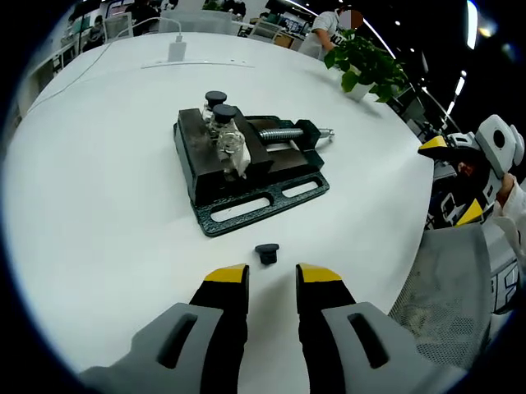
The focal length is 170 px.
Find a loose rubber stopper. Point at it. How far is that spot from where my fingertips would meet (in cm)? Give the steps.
Where the fingertips would meet: pixel (274, 272), depth: about 11.6 cm
Loose rubber stopper: pixel (266, 254), depth: about 12.9 cm
Ahead = object depth - fingertip depth = 12.9 - 11.6 = 1.3 cm
Right of the fingertips: about -0.6 cm
Down from the fingertips: about -1.0 cm
Total distance = sqrt(ahead^2 + right^2 + down^2) = sqrt(1.3^2 + (-0.6)^2 + (-1.0)^2) = 1.7 cm
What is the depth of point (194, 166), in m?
0.108
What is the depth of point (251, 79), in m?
0.321
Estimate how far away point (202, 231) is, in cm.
12.8
